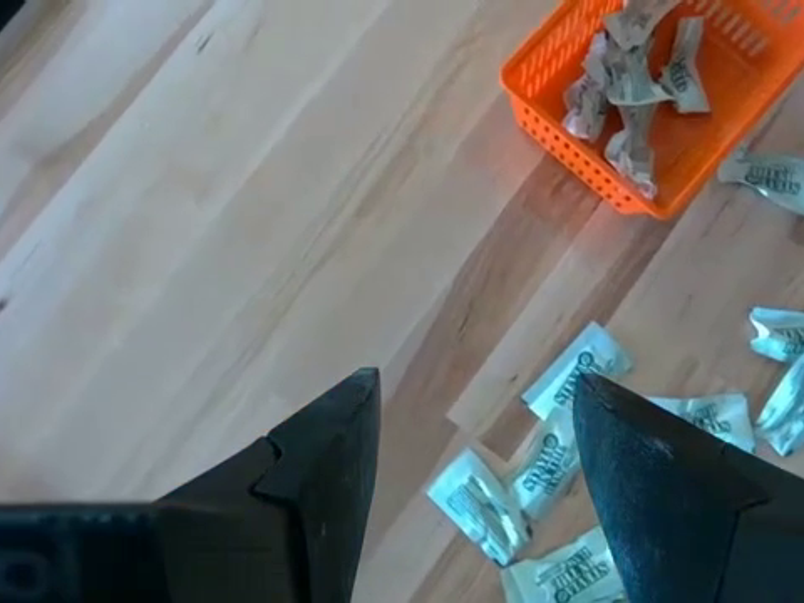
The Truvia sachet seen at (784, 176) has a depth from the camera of thirty-two centimetres.
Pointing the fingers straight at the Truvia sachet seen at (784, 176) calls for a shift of twenty centimetres right and two centimetres up.
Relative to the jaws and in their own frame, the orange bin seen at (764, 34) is eighteen centimetres right, ten centimetres up and twenty-five centimetres forward.
